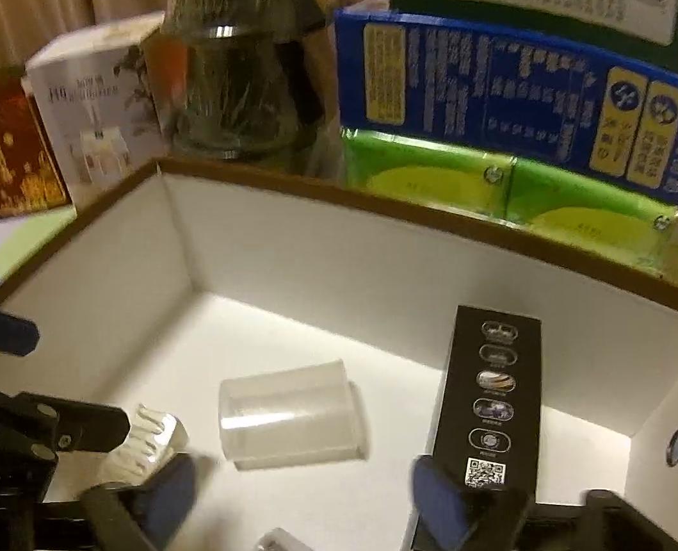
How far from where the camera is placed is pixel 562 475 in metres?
0.24

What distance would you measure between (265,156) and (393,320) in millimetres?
167

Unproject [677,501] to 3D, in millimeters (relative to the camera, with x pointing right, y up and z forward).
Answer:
(155, -92, 157)

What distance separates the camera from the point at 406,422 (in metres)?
0.27

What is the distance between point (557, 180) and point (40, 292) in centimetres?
33.5

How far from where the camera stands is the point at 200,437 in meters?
0.26

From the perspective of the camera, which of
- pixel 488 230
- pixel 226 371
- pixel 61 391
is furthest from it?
pixel 226 371

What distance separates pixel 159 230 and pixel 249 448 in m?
0.16

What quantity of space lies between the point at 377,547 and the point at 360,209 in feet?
0.57

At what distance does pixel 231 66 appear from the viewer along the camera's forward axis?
0.33 meters

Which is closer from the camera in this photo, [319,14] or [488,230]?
[488,230]

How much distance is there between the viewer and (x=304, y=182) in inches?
10.02

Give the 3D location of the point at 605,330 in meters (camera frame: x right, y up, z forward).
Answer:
(0.137, -0.023, 0.217)

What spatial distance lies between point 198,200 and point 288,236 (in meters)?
0.07

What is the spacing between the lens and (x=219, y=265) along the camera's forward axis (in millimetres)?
330

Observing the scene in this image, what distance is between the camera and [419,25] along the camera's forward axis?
0.28 m

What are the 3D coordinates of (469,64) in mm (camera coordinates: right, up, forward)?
(87, 141, 287)

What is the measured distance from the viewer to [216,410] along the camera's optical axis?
27.9cm

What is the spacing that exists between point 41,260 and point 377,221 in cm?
18.2

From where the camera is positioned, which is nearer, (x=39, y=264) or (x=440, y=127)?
(x=39, y=264)

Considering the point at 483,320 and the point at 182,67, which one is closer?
the point at 483,320

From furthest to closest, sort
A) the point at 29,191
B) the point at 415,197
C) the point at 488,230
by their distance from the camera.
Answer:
the point at 29,191, the point at 415,197, the point at 488,230

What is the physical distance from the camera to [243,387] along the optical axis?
0.26m
